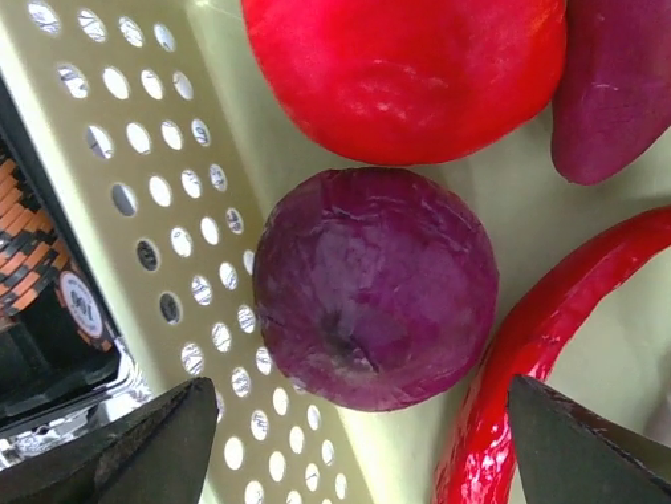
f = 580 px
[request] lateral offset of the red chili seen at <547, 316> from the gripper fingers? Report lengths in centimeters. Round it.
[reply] right: 6 cm
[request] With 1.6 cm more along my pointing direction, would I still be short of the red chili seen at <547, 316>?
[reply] yes
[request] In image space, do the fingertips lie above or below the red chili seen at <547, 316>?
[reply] below
